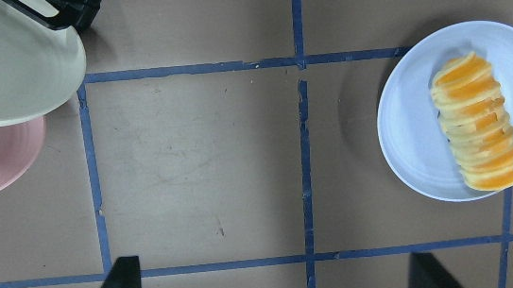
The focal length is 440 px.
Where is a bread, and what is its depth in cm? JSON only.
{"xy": [468, 98], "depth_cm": 44.7}
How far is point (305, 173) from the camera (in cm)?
50.6
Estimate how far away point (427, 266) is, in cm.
13.3
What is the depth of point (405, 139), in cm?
49.7
